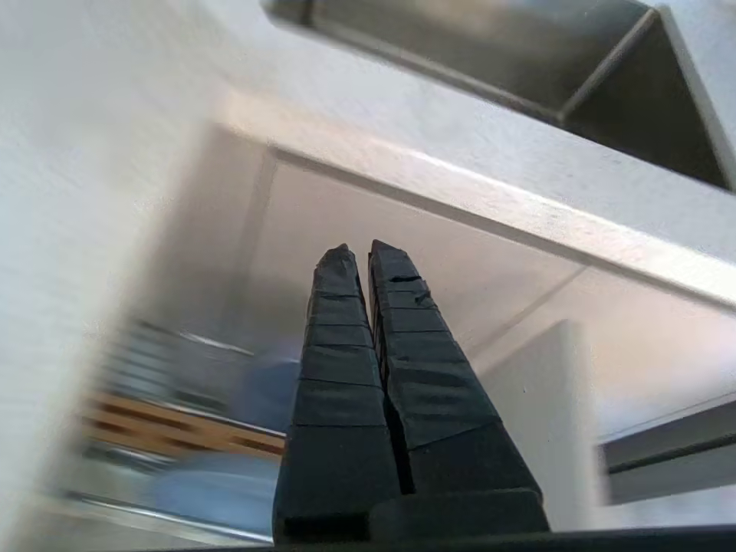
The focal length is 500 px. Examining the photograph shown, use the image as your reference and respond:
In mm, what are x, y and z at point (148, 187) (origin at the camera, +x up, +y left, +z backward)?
(55, 136, -299)

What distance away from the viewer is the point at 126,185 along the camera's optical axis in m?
0.29

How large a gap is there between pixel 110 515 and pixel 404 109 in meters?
0.49

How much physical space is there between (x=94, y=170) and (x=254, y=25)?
0.632 feet

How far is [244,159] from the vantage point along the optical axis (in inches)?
18.02

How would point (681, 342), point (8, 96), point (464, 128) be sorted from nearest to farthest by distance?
point (8, 96), point (464, 128), point (681, 342)

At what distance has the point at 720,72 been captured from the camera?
627 mm

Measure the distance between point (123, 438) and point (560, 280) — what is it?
47.0 centimetres

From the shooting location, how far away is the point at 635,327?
22.41 inches

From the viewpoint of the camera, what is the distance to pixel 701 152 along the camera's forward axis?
574mm

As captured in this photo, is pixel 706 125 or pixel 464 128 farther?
pixel 706 125

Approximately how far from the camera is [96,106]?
32.1 centimetres

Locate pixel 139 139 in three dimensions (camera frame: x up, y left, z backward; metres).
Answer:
(0.090, 0.151, -0.318)

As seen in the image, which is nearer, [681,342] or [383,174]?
[383,174]

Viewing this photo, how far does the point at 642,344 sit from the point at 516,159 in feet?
1.01

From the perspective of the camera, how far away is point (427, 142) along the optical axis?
39.9cm

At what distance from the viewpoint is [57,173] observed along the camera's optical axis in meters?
0.28

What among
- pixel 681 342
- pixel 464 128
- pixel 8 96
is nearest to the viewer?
pixel 8 96

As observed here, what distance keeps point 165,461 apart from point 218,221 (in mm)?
255

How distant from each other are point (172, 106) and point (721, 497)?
0.88 meters

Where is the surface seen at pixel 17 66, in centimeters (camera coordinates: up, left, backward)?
(14.3, 23.9, -32.0)

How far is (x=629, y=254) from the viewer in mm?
444

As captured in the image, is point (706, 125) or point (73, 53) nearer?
point (73, 53)
